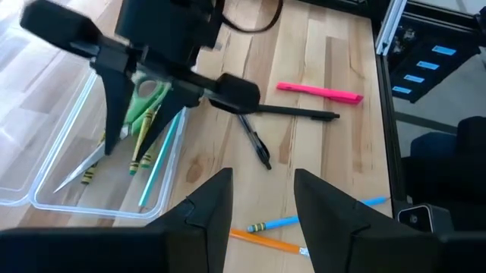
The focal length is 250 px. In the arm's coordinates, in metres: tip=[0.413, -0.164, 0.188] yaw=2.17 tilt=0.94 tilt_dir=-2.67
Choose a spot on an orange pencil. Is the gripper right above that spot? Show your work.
Orange pencil: at (238, 234)
Spot straight below the gripper: (227, 249)
Gap right in the picture ~ 0.012 m
Gap up in the picture ~ 0.015 m
Picture right, in the arm's axes = (cos(yaw), sin(yaw)) = (cos(2.17), sin(2.17)) = (-0.564, 0.826)
Picture up, in the arm's axes = (-sin(yaw), cos(yaw)) = (-0.826, -0.564)
Move = gap right * picture right + gap up * picture up = 0.012 * (-0.564, 0.826) + 0.015 * (-0.826, -0.564) = (-0.019, 0.001) m
New position = tip + move = (0.413, -0.164) + (-0.019, 0.001) = (0.394, -0.163) m
Distance to move = sqrt((-0.019)**2 + 0.001**2) = 0.019 m
Lined up (within 0.02 m)? 0.019 < 0.02, so yes
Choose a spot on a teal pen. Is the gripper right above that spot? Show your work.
Teal pen: at (274, 224)
Spot straight below the gripper: (227, 249)
Gap right in the picture ~ 0.051 m
Gap up in the picture ~ 0.027 m
Picture right, in the arm's axes = (cos(yaw), sin(yaw)) = (cos(2.17), sin(2.17)) = (-0.564, 0.826)
Picture up, in the arm's axes = (-sin(yaw), cos(yaw)) = (-0.826, -0.564)
Move = gap right * picture right + gap up * picture up = 0.051 * (-0.564, 0.826) + 0.027 * (-0.826, -0.564) = (-0.051, 0.027) m
New position = tip + move = (0.413, -0.164) + (-0.051, 0.027) = (0.362, -0.137) m
Distance to move = sqrt((-0.051)**2 + 0.027**2) = 0.058 m
Lined up (within 0.02 m)? 0.058 >= 0.02, so no
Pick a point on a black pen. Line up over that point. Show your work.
Black pen: at (260, 148)
Spot straight below the gripper: (227, 249)
Gap right in the picture ~ 0.038 m
Gap up in the picture ~ 0.119 m
Picture right, in the arm's axes = (cos(yaw), sin(yaw)) = (cos(2.17), sin(2.17)) = (-0.564, 0.826)
Picture up, in the arm's axes = (-sin(yaw), cos(yaw)) = (-0.826, -0.564)
Move = gap right * picture right + gap up * picture up = 0.038 * (-0.564, 0.826) + 0.119 * (-0.826, -0.564) = (-0.120, -0.036) m
New position = tip + move = (0.413, -0.164) + (-0.120, -0.036) = (0.293, -0.200) m
Distance to move = sqrt((-0.120)**2 + (-0.036)**2) = 0.125 m
Lined up before the move (within 0.02 m)? 0.125 >= 0.02, so no
